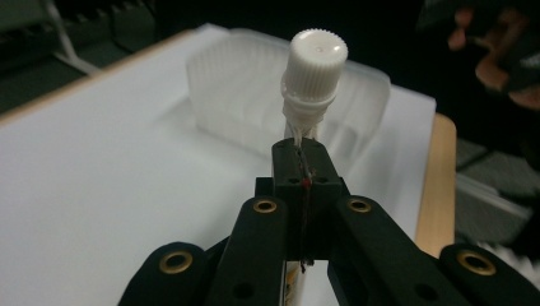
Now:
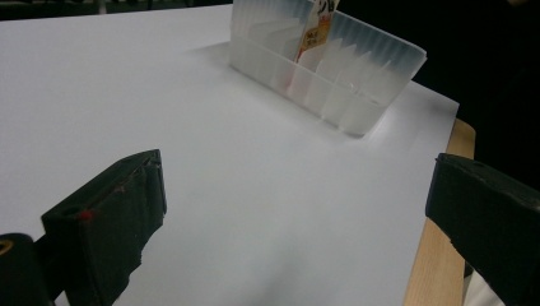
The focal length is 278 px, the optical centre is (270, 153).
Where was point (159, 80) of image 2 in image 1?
[131, 171]
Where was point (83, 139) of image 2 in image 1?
[68, 275]
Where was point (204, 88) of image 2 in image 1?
[176, 166]
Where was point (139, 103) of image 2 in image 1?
[115, 209]
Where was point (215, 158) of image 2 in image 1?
hidden
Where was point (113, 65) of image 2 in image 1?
[83, 164]
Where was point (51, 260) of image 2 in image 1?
on the gripper
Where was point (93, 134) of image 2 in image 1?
[77, 265]
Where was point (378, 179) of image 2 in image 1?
hidden
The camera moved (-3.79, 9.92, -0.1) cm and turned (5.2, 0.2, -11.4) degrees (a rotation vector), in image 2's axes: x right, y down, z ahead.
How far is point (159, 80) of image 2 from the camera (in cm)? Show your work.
Same point in image 1: (131, 171)
Lens distortion: small
With the camera's turn undone = (131, 171) rotated by (-5.2, -0.2, 11.4) degrees = (126, 168)
Parallax in y = 168 − 80 = 88 px
Pixels from centre = 168 − 153 = 15 px
Depth = (focal length × move down − pixels from centre × move ahead) / parallax = (278 × 9.92 − 15 × (-0.1)) / 88 = (2757.76 − (-1.5)) / 88 = 2759.26 / 88 = 31.4 cm
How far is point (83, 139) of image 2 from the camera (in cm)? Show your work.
Same point in image 1: (68, 275)
Lens distortion: small
With the camera's turn undone = (68, 275) rotated by (-5.2, -0.2, 11.4) degrees = (35, 261)
Parallax in y = 261 − 139 = 122 px
Pixels from centre = 261 − 153 = 108 px
Depth = (focal length × move down − pixels from centre × move ahead) / parallax = (278 × 9.92 − 108 × (-0.1)) / 122 = (2757.76 − (-10.8)) / 122 = 2768.56 / 122 = 22.7 cm
